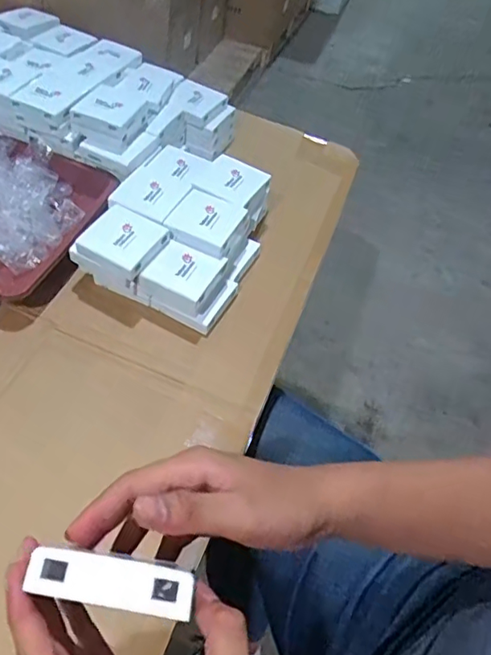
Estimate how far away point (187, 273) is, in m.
0.643
